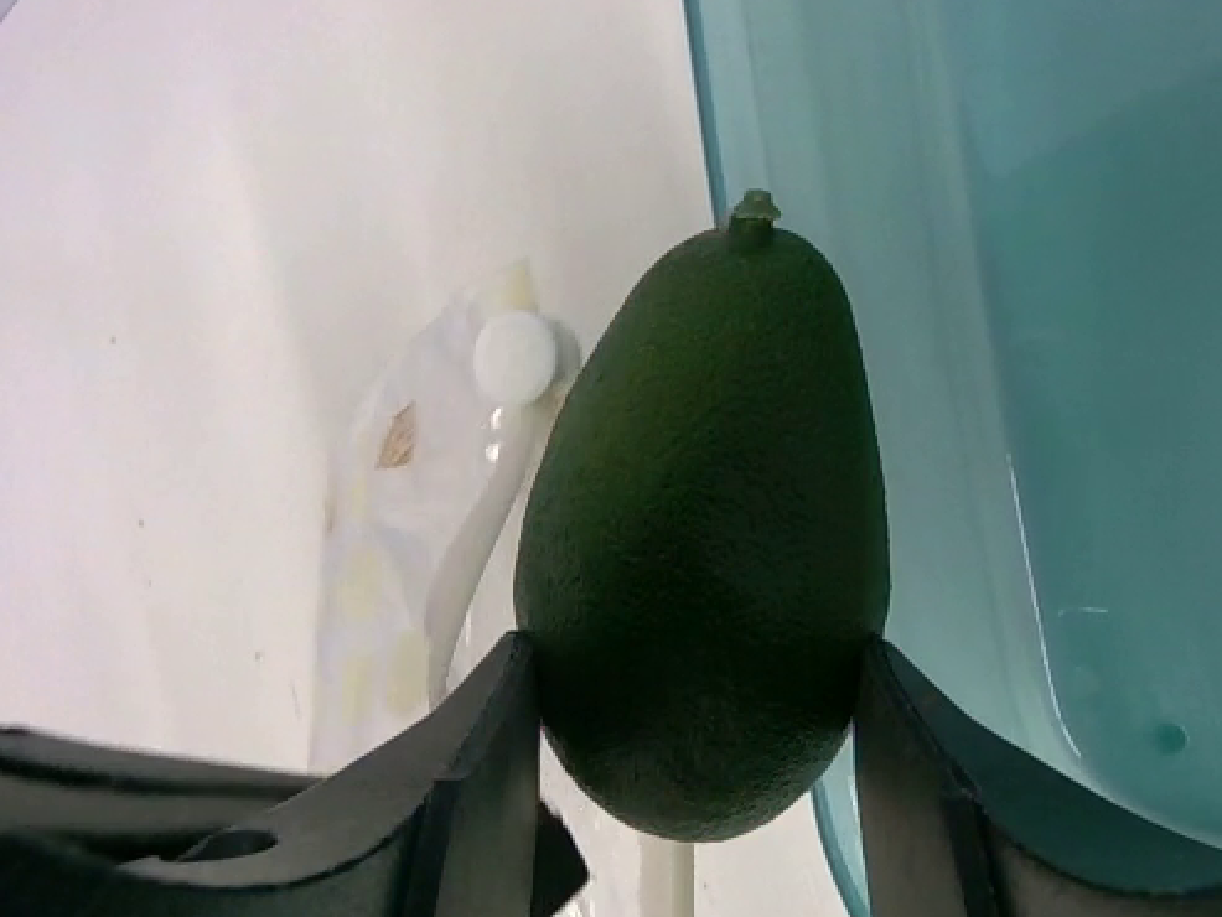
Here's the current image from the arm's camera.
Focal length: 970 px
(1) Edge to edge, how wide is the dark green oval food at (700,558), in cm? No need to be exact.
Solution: 5 centimeters
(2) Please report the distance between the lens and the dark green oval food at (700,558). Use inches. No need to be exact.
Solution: 5 inches
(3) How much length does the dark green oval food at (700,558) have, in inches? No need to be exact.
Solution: 3 inches
